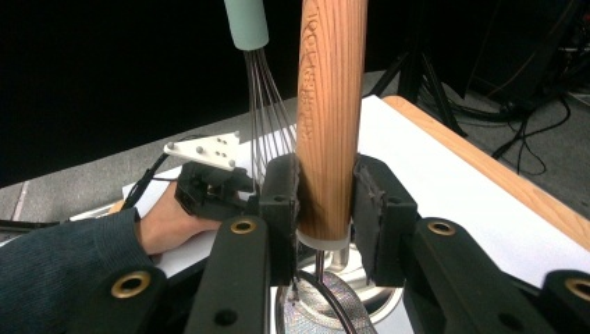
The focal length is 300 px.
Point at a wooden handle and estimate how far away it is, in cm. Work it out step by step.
Position in the image: (334, 17)
Edge pixels: (298, 121), (358, 124)
Size in the image = √((358 − 298)² + (124 − 121)²) = 60 px
True size ≈ 1.9 cm
Depth = focal length × true size / size in the image = 300 × 1.9 / 60 = 9.5 cm
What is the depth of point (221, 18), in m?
1.113
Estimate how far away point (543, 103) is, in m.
1.461
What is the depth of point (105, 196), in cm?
135.8
